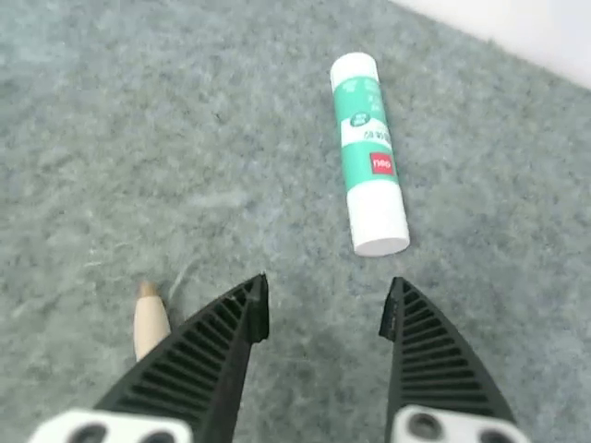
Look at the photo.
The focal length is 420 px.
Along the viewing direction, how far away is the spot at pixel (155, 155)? About 16.6 centimeters
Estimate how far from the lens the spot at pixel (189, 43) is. About 19.1 centimeters
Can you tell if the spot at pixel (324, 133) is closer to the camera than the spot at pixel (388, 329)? No
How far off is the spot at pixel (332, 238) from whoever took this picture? About 16.0 centimeters
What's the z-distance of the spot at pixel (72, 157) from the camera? About 16.3 centimeters
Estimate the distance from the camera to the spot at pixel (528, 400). About 14.3 centimeters
